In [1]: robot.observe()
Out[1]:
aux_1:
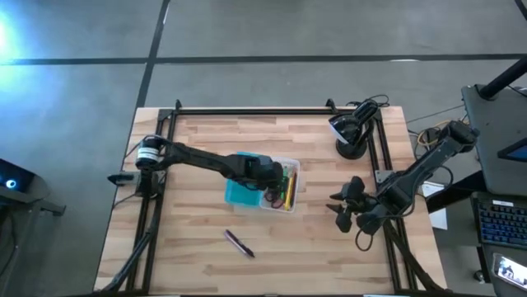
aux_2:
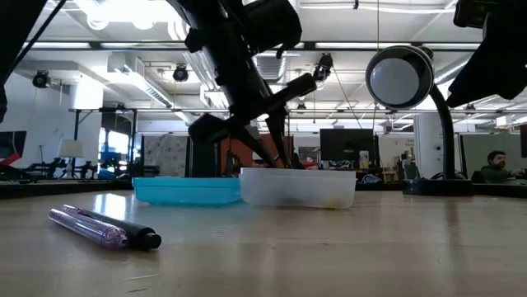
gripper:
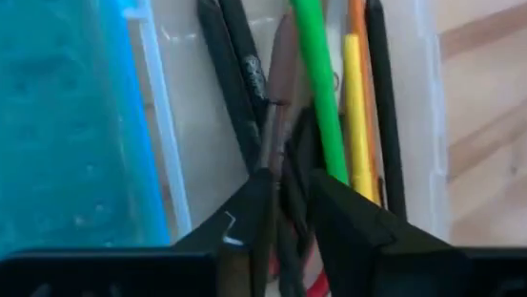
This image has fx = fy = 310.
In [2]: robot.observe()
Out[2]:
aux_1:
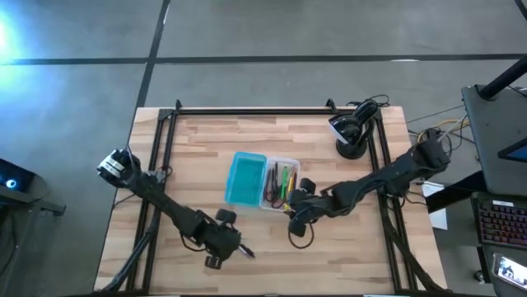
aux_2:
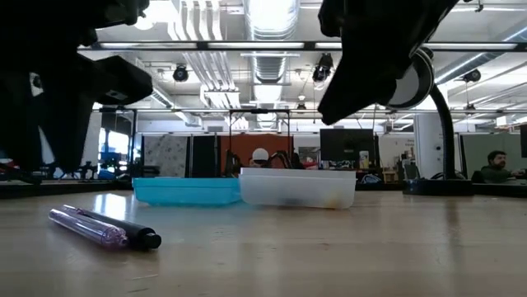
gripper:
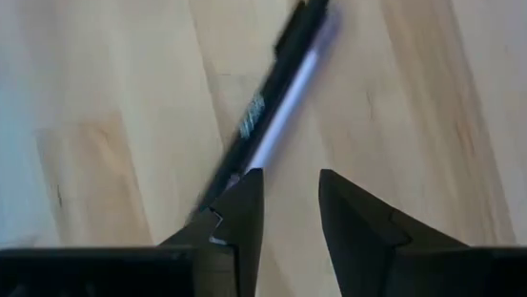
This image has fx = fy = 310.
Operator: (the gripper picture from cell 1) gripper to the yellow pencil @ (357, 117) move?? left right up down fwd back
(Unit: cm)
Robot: 3.8 cm to the right, then 0.6 cm up, then 5.7 cm forward
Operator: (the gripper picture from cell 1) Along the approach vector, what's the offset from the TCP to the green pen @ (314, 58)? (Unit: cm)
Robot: 4.7 cm
